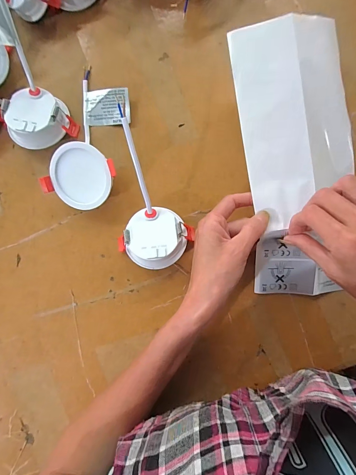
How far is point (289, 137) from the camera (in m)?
0.28
